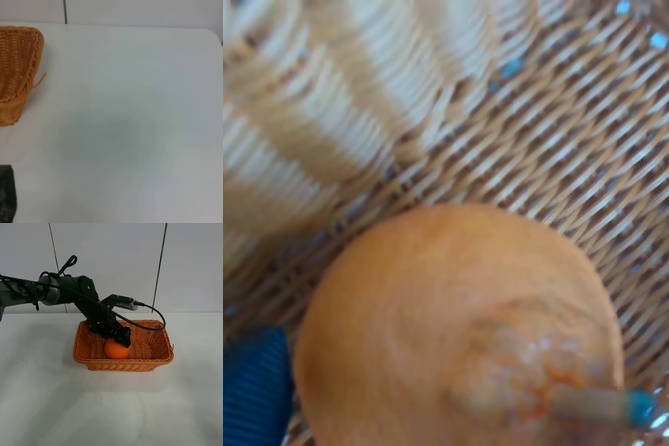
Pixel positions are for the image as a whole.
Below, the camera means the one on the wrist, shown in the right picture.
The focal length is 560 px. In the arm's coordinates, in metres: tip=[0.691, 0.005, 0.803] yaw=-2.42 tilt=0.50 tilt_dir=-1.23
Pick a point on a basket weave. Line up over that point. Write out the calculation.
Basket weave: pixel (589, 139)
Spot straight below the gripper: (488, 364)
Gap right in the picture: about 0.046 m
Gap up in the picture: about 0.063 m
Picture right, in the arm's axes = (cos(yaw), sin(yaw)) = (cos(-2.42), sin(-2.42)) = (-0.751, -0.661)
Picture up, in the arm's axes = (-sin(yaw), cos(yaw)) = (0.661, -0.751)
Move = gap right * picture right + gap up * picture up = 0.046 * (-0.751, -0.661) + 0.063 * (0.661, -0.751) = (0.007, -0.078) m
New position = tip + move = (0.691, 0.005) + (0.007, -0.078) = (0.698, -0.073) m
Distance to move = sqrt(0.007^2 + (-0.078)^2) = 0.078 m
Lined up already (within 0.02 m)? 0.078 >= 0.02, so no
